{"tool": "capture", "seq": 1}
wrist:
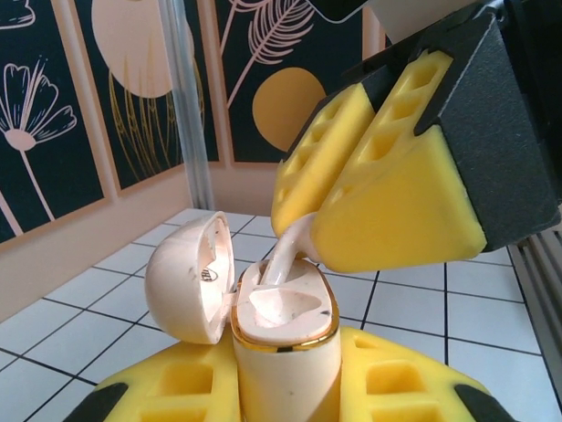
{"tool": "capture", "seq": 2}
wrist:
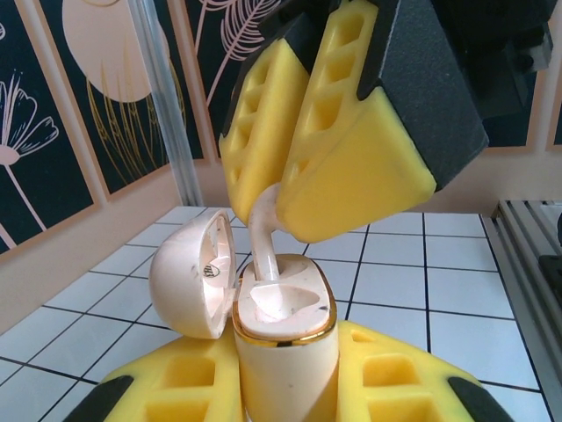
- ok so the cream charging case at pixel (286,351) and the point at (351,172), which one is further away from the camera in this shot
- The point at (351,172)
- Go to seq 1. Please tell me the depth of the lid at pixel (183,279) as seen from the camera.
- ~6.3 centimeters
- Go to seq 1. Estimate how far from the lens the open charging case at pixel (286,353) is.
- ~6.2 centimeters
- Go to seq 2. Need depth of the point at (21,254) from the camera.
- ~54.9 centimeters
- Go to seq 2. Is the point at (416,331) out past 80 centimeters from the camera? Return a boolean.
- False
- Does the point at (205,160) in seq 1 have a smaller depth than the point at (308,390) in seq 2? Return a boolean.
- False
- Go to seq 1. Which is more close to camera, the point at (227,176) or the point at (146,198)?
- The point at (146,198)
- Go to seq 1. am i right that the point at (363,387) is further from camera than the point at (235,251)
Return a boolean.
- False
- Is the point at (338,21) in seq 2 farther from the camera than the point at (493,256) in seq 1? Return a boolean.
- False
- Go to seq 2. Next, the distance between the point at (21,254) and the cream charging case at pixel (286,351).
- ~64.0 centimeters
